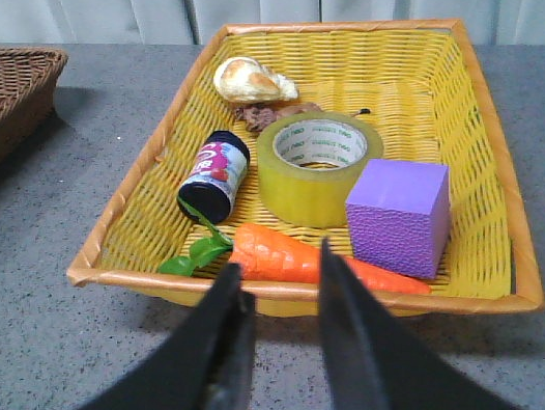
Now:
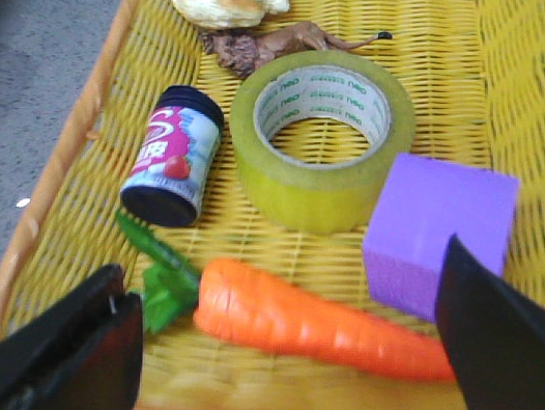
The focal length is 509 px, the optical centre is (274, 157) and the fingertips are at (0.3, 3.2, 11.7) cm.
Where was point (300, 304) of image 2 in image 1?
[303, 248]
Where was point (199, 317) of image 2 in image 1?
[234, 254]
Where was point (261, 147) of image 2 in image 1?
[277, 159]
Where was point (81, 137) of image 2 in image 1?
[152, 158]
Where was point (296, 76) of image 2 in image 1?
[302, 126]
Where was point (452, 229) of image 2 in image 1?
[403, 191]
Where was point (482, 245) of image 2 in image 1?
[423, 195]
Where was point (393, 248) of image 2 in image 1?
[365, 202]
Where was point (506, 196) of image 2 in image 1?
[439, 173]
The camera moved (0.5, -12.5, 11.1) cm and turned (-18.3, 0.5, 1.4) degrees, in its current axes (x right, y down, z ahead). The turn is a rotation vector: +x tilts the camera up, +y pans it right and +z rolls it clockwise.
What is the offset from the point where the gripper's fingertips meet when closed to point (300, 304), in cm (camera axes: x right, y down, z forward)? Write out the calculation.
Same point in image 1: (303, 248)
Lens distortion: small
Corrected for the turn = (303, 248) rotated by (18.3, -0.5, -1.4) degrees = (299, 83)
Disparity in y = 83 - 304 = -221 px
Pixels from centre = 83 - 157 = -74 px
Depth = (focal length × move down - pixels from centre × move ahead) / disparity = (509 × (-12.5) - (-74) × 11.1) / (-221) = (-6362.5 - (-821.4)) / (-221) = -5541.1 / (-221) = 25.1 cm
Right of the camera = (x - centre x) × depth / focal length = (300 - 274) × 25.1 / 509 = 1.3 cm
Down from the camera = (y - centre y) × depth / focal length = (304 - 157) × 25.1 / 509 = 7.2 cm
Offset = (right, down, depth) - fingertips = (1.3, 7.2, 25.1) - (0.3, 3.2, 11.7) = (1.0, 4.0, 13.4) cm
If I closed now, would that point be between the fingertips? no
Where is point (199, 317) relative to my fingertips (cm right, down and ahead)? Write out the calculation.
Same point in image 1: (234, 254)
Lens distortion: small
Corrected for the turn = (234, 254) rotated by (18.3, -0.5, -1.4) degrees = (230, 91)
Disparity in y = 91 - 317 = -226 px
Pixels from centre = 91 - 157 = -66 px
Depth = (focal length × move down - pixels from centre × move ahead) / disparity = (509 × (-12.5) - (-66) × 11.1) / (-226) = (-6362.5 - (-732.6)) / (-226) = -5629.9 / (-226) = 24.9 cm
Right of the camera = (x - centre x) × depth / focal length = (199 - 274) × 24.9 / 509 = -3.7 cm
Down from the camera = (y - centre y) × depth / focal length = (317 - 157) × 24.9 / 509 = 7.8 cm
Offset = (right, down, depth) - fingertips = (-3.7, 7.8, 24.9) - (0.3, 3.2, 11.7) = (-4.0, 4.6, 13.2) cm
If I closed now, would that point be between the fingertips? no
